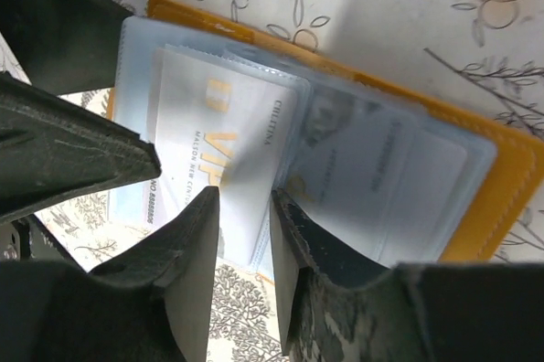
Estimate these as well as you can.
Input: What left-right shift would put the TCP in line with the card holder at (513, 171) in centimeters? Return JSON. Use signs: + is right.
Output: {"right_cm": 7.6}
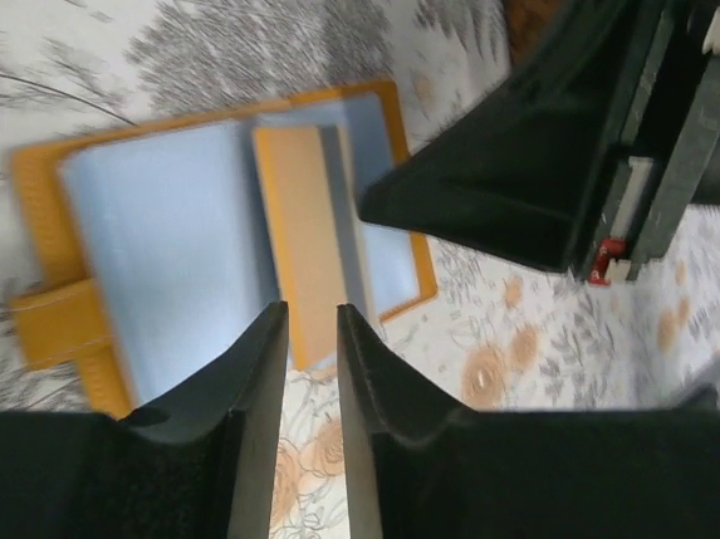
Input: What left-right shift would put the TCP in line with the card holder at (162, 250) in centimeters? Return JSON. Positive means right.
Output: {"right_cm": -4.8}
